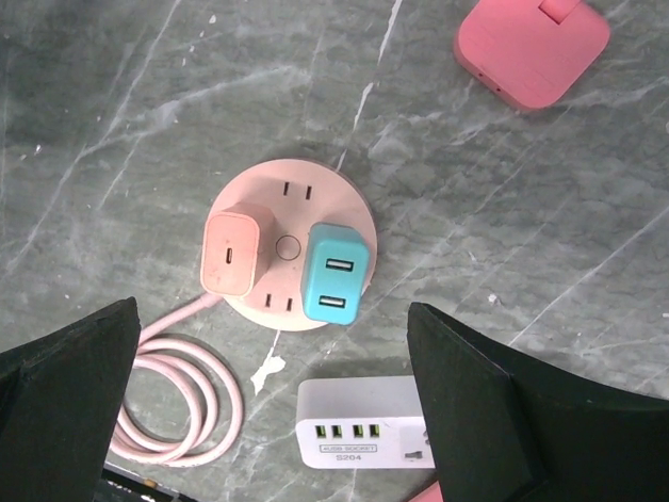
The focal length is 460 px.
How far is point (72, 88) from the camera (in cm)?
29.5
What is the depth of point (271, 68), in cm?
27.5
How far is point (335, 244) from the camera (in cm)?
21.0
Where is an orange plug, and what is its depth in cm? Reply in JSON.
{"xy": [238, 242], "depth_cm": 22.6}
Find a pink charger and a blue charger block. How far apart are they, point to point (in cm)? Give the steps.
Pink charger: pixel (529, 43), depth ≈ 23.7 cm
Blue charger block: pixel (338, 256), depth ≈ 21.1 cm
Difference in the image plane ≈ 15.0 cm
Depth difference = 23.7 - 21.1 = 2.6 cm
Total distance = sqrt(difference in the image plane^2 + depth difference^2) = sqrt(15.0^2 + 2.6^2) = 15.2 cm
